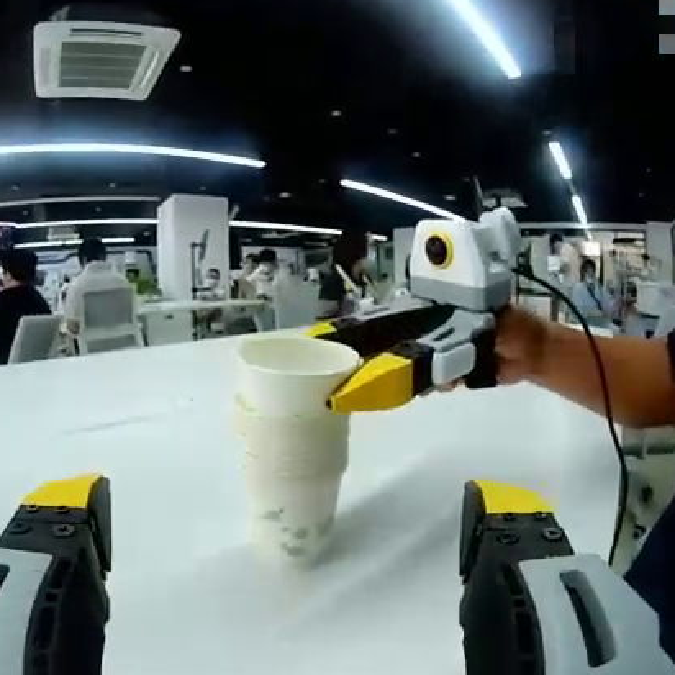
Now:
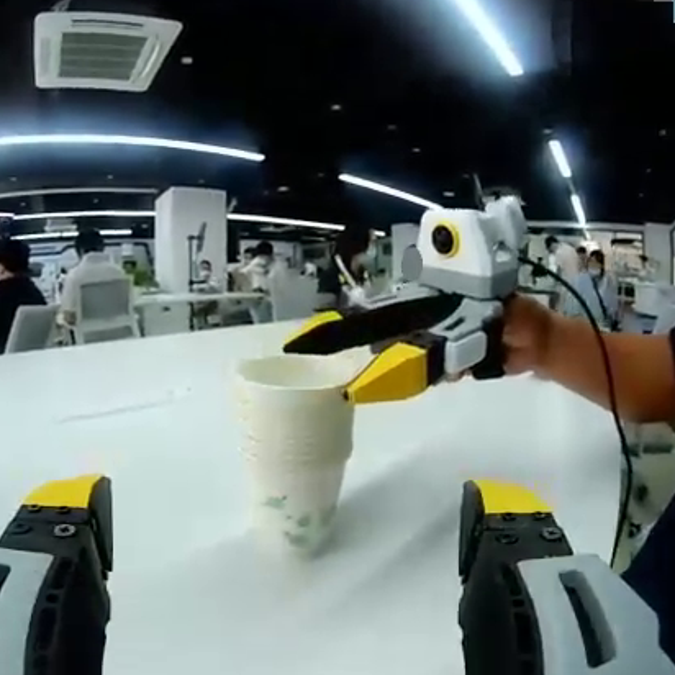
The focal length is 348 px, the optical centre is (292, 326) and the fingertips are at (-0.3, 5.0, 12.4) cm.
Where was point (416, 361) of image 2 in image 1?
[401, 371]
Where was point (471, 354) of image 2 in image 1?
[459, 365]
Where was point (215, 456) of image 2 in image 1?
[216, 466]
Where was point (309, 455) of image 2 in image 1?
[304, 469]
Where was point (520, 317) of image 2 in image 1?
[513, 328]
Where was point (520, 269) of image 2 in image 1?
[513, 279]
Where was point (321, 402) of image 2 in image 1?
[316, 412]
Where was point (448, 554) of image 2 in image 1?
[447, 561]
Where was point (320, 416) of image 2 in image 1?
[315, 427]
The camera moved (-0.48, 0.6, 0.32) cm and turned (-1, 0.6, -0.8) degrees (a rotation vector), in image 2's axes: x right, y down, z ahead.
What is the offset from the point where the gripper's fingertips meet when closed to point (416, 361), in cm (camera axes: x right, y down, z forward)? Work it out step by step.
Match in image 1: (401, 371)
Lens distortion: too large to triangulate
Estimated depth: about 18.6 cm
Right of the camera: about 7.0 cm
Down from the camera: about 1.9 cm
Offset = (right, down, depth) - fingertips = (7.0, 1.9, 18.6) - (-0.3, 5.0, 12.4) = (7.3, -3.1, 6.2) cm
Would closing now pinch that exact spot? no
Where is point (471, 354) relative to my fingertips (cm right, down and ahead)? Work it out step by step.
Match in image 1: (459, 365)
Lens distortion: too large to triangulate
Estimated depth: about 19.9 cm
Right of the camera: about 11.3 cm
Down from the camera: about 1.8 cm
Offset = (right, down, depth) - fingertips = (11.3, 1.8, 19.9) - (-0.3, 5.0, 12.4) = (11.6, -3.2, 7.5) cm
Would closing now pinch that exact spot? no
